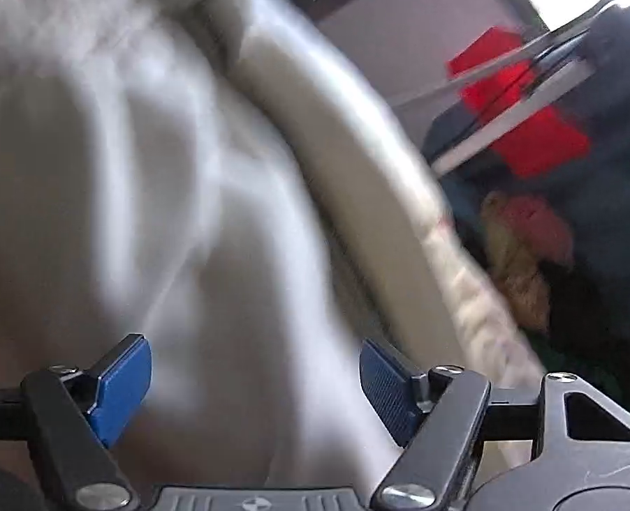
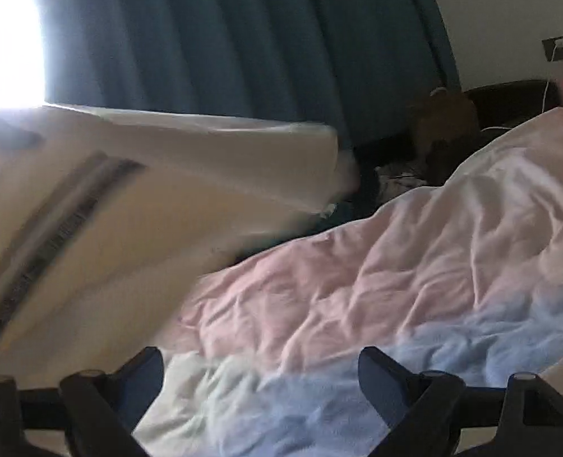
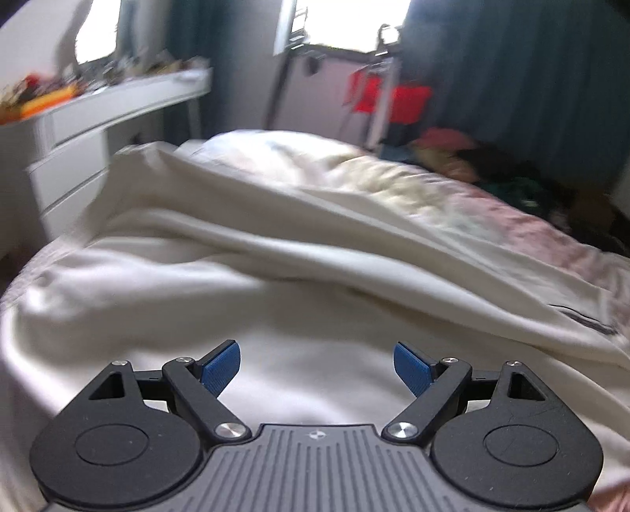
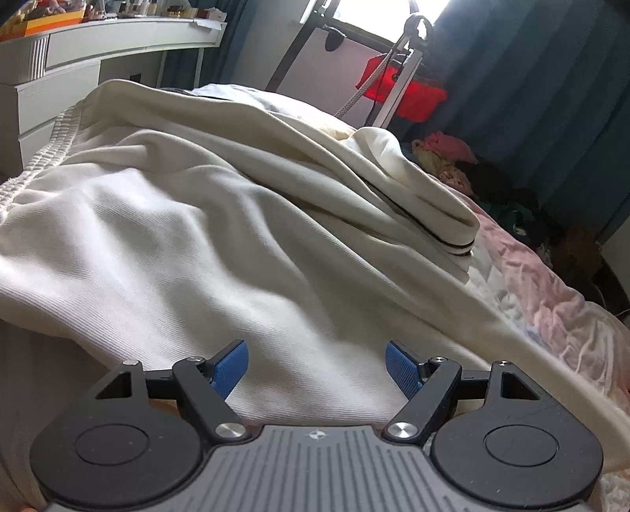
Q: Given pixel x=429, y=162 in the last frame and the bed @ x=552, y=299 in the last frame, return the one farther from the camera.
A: Between pixel x=429, y=162 in the last frame and the bed @ x=552, y=299 in the last frame, the one lying at greater depth is pixel x=429, y=162 in the last frame.
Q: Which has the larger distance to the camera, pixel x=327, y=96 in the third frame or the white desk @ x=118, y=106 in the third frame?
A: When pixel x=327, y=96 in the third frame and the white desk @ x=118, y=106 in the third frame are compared by camera distance, the farther is pixel x=327, y=96 in the third frame.
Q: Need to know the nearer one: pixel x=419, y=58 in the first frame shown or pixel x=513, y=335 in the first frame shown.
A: For pixel x=419, y=58 in the first frame shown versus pixel x=513, y=335 in the first frame shown, closer to the camera is pixel x=513, y=335 in the first frame shown.
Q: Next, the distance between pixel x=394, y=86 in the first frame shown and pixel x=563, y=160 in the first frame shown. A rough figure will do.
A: Straight-line distance, pixel x=394, y=86 in the first frame shown to pixel x=563, y=160 in the first frame shown: 60 centimetres.
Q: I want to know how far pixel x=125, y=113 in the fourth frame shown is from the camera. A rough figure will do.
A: The depth of pixel x=125, y=113 in the fourth frame shown is 26 centimetres.
